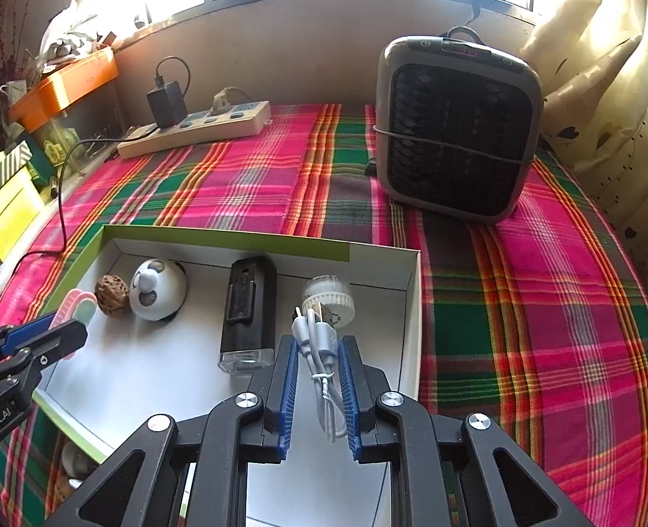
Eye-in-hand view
Say the depth of the spot at pixel (x=450, y=93). (Unit: mm) 143
Where along the depth axis is the spot at pixel (x=241, y=402), counting from the camera in mm? 75
The spot at pixel (x=206, y=102) is how far from the camera in mm? 458
If you stretched a string from the spot at pixel (x=275, y=385) straight to the spot at pixel (x=486, y=187), how long would it be in mm? 180
What's the distance to the spot at pixel (x=267, y=214) from the camera position in mm? 227
What is the distance between the camera and the spot at pixel (x=486, y=187) in mm? 173
Depth estimate for the spot at pixel (x=275, y=385), please. (Unit: mm) 85
distance camera the spot at pixel (x=427, y=110)
(Unit: mm) 157
